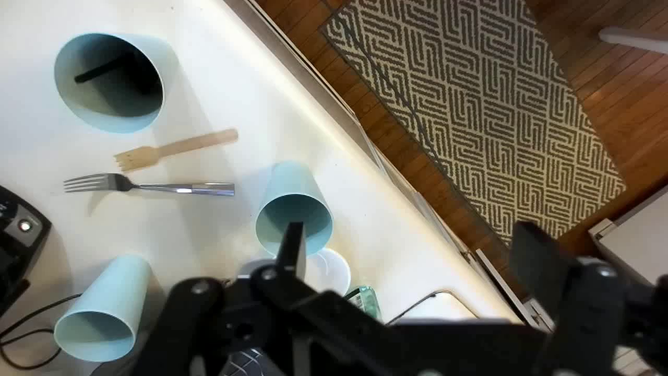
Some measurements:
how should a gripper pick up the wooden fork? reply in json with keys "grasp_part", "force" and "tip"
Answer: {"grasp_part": "handle", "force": "gentle", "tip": "close across the narrow handle and keep clear of the thin tines"}
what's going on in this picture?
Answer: a robot gripper is over a white counter with light blue cups, a wooden fork and a metal fork on it, and there's a patterned rug on the wood floor below.
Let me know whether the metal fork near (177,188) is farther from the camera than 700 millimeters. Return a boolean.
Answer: false
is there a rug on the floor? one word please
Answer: yes
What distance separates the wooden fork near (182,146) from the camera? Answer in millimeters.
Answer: 500
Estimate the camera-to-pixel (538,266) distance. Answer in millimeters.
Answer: 138
